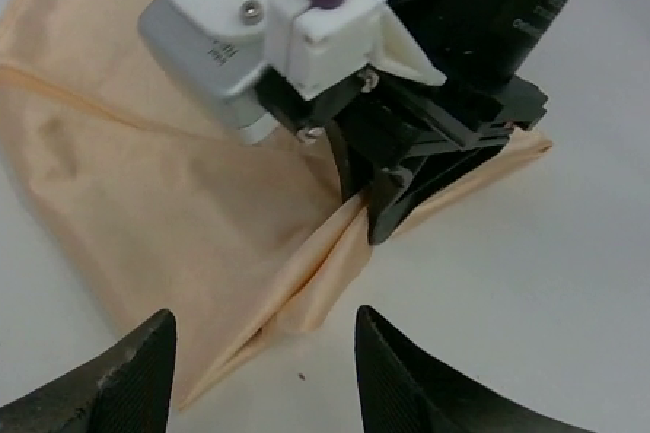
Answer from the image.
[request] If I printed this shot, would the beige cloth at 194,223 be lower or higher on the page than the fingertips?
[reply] higher
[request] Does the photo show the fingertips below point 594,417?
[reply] no
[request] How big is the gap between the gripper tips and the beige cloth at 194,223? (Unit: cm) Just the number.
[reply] 14.6
